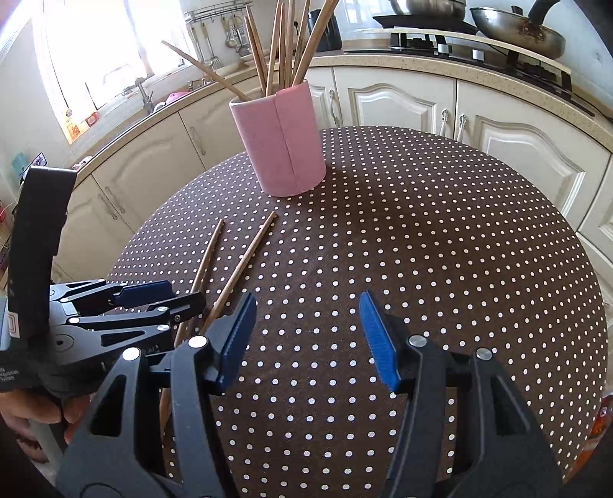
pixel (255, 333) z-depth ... 0.149 meters.
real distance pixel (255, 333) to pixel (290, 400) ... 0.054 meters.
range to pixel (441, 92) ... 0.407 meters.
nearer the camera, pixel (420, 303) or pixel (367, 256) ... Pixel (420, 303).
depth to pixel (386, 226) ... 0.190 meters.
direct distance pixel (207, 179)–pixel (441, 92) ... 0.528 meters.
